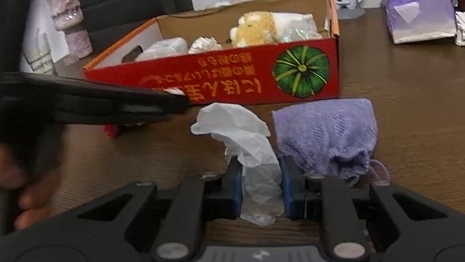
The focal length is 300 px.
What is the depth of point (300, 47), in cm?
28.9
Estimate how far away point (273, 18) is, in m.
0.451
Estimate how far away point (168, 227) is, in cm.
6.4
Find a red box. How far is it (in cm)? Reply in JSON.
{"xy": [221, 79], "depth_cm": 32.2}
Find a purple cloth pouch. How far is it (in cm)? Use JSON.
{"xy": [326, 135], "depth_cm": 19.9}
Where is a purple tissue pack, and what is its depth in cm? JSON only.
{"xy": [419, 14], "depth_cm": 36.8}
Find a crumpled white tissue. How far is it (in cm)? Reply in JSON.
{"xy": [239, 127], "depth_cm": 13.3}
